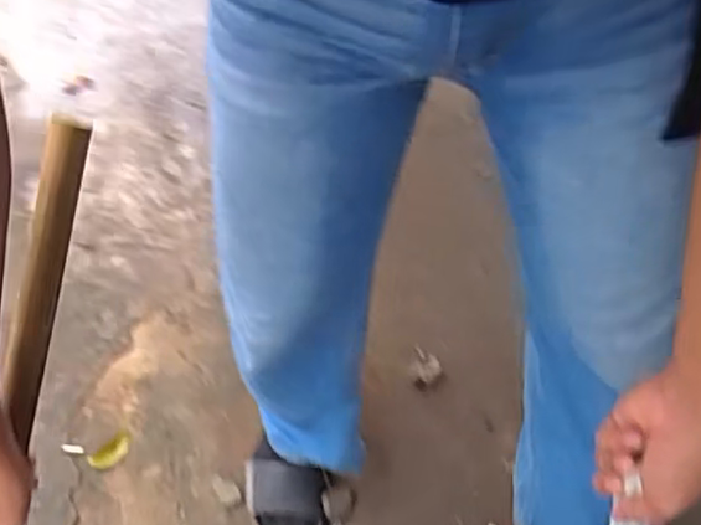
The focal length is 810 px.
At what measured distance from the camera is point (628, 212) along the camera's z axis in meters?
0.634

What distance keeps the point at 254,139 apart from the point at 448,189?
79.5cm

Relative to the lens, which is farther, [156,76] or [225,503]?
[156,76]

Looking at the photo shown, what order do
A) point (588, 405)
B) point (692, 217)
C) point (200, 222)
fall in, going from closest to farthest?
point (692, 217), point (588, 405), point (200, 222)

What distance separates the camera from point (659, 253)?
65.0cm

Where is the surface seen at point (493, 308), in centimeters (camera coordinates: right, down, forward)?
(23.1, 7.7, 133.9)

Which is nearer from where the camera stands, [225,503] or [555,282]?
[555,282]

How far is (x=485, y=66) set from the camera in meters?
0.543

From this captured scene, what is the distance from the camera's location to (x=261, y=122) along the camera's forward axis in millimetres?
630

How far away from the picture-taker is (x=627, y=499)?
595 mm

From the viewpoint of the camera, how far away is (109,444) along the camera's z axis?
3.968ft

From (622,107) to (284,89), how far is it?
9.13 inches

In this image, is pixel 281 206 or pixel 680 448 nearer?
pixel 680 448

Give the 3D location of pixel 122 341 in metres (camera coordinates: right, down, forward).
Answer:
(-0.384, 0.133, 1.329)

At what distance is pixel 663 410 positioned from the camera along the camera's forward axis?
21.24 inches

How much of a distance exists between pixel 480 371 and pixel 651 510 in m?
0.753

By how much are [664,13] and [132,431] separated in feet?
3.165

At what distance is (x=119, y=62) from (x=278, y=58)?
1301 mm

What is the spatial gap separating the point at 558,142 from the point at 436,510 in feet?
2.397

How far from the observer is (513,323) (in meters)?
1.311

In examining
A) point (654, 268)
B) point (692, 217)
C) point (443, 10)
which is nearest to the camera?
point (692, 217)

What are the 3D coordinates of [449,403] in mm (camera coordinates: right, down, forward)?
(159, 228, 1294)

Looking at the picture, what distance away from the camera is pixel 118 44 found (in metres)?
1.807
